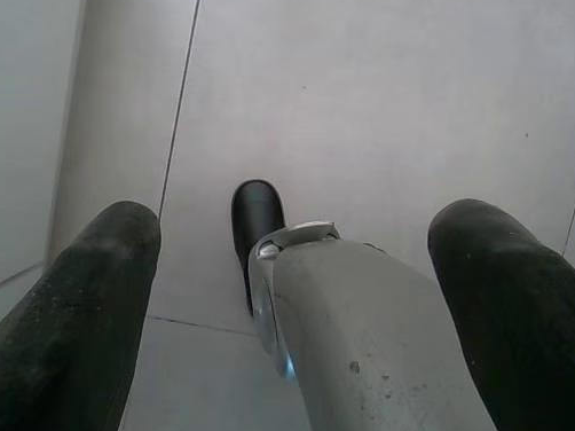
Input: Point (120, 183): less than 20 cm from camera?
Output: Nope.
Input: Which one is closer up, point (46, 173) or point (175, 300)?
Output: It looks like point (46, 173) is nearer.
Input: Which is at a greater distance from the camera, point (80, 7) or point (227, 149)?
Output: point (227, 149)
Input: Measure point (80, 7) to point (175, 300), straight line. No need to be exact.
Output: About 38 cm, straight-line.
